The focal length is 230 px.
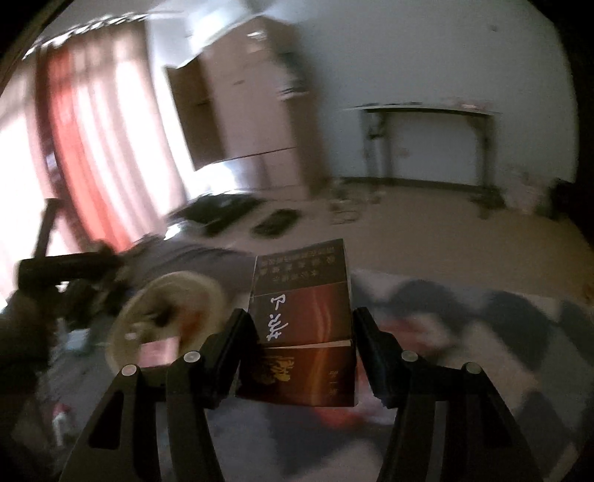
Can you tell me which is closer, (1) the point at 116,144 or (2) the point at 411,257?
(2) the point at 411,257

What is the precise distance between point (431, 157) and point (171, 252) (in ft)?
6.49

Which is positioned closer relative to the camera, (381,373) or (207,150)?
(381,373)

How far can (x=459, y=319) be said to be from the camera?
0.25m

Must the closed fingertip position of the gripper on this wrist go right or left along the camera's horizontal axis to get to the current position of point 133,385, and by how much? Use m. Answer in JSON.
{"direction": "left", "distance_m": 0.059}

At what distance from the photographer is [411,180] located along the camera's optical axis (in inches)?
71.56

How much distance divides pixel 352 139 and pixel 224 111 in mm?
1242

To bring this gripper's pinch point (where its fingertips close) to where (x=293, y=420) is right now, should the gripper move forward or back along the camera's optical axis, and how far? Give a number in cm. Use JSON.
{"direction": "forward", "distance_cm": 9.1}

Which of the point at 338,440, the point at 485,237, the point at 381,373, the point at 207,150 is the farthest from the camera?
the point at 207,150

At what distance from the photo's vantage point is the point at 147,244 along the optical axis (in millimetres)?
709

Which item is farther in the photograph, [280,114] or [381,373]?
[280,114]

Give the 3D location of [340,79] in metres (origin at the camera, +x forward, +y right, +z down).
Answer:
(1.520, 0.351, -1.489)

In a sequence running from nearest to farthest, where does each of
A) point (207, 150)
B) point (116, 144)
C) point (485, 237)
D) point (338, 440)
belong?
point (338, 440) → point (485, 237) → point (116, 144) → point (207, 150)

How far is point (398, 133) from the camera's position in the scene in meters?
1.63

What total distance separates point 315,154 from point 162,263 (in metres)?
1.80

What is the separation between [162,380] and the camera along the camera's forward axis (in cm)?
6.3

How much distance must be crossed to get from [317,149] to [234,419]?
2.16 m

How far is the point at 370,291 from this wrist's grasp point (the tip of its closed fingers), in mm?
238

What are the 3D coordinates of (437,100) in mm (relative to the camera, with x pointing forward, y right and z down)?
(1252, 1085, -1197)

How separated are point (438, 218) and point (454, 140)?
776 mm

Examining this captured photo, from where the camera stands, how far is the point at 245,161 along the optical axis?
205.6 centimetres

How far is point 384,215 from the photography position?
1.49m

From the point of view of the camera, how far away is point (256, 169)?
81.03 inches

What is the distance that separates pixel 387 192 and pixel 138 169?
2.31 metres

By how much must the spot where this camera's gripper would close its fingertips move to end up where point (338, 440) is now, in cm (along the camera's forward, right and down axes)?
(6.0, 4.2, 17.4)

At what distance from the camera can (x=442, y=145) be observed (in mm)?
1474

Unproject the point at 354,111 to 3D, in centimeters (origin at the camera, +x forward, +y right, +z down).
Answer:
(168.7, 48.3, -124.1)
